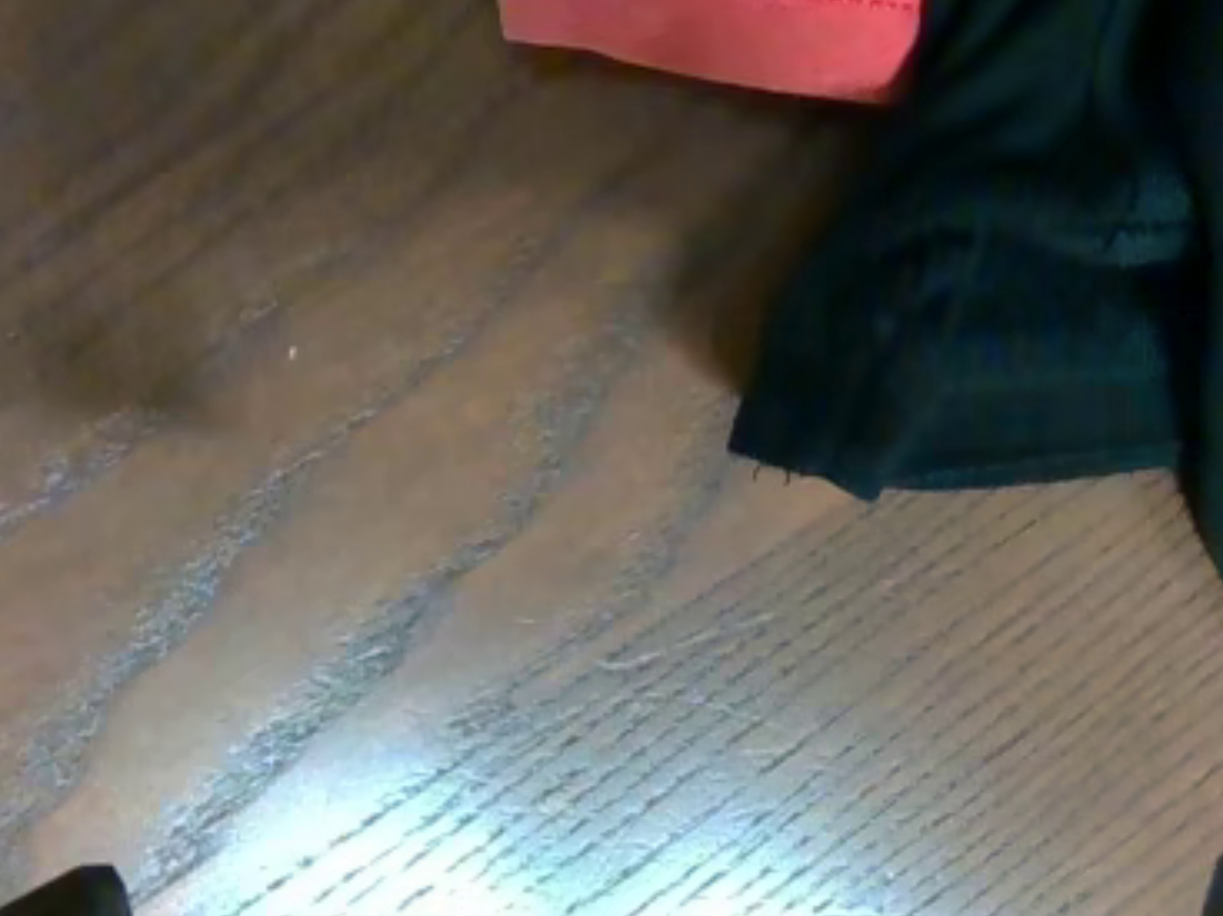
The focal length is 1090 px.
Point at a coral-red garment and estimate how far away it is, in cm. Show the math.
Location: (774, 24)
Edge pixels: (504, 29), (914, 29)
Apparent size = 914 - 504 = 410 px
Real size ≈ 5.3 cm
Distance from the camera = focal length * real size / apparent size = 1090 * 5.3 / 410 = 14.1 cm
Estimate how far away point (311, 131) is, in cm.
14.5
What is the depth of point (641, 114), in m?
0.153
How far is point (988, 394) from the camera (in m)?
0.158
